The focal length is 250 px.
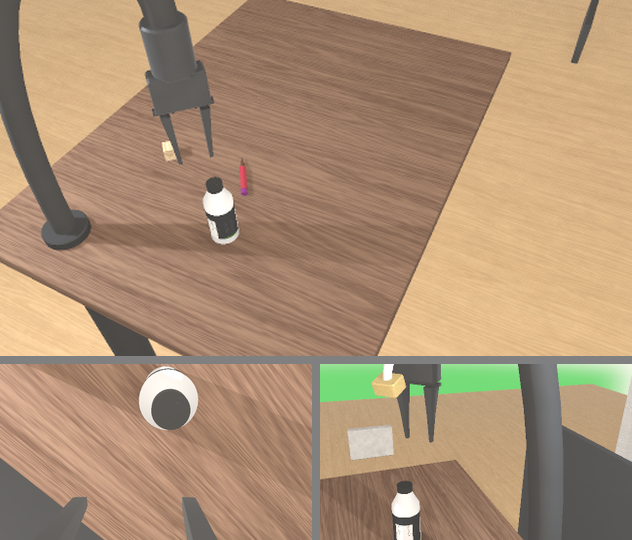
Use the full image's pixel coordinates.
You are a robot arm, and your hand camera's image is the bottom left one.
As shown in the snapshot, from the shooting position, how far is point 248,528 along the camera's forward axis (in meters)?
0.402

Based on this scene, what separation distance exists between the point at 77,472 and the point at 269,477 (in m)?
0.282

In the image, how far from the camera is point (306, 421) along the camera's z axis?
0.340 m

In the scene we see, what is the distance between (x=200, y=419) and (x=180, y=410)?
15.4 centimetres

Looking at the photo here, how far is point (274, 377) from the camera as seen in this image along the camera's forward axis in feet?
1.048

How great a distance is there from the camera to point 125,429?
34.5 centimetres

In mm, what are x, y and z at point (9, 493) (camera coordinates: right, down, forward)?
(-398, 113, 680)

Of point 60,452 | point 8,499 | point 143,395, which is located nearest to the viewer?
point 143,395

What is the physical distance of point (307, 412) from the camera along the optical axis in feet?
1.100

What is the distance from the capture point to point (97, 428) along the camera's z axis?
345 mm

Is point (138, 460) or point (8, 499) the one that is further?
point (8, 499)

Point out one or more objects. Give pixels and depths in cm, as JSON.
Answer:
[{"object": "bottle", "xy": [168, 401], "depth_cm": 18.9}]

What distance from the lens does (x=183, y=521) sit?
0.398 meters

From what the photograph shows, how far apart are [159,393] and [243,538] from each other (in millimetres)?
318

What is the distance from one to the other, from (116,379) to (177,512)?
0.712ft

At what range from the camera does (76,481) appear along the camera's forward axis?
0.374 meters

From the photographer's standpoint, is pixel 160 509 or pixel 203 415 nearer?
pixel 203 415

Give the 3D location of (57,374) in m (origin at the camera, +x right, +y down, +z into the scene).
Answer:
(-0.125, -0.098, 0.320)
